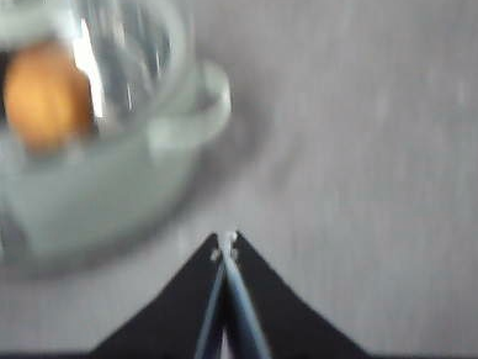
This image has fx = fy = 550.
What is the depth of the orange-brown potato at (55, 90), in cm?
38.9
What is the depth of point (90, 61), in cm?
46.5
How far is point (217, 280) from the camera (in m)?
0.10
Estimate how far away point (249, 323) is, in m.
0.09
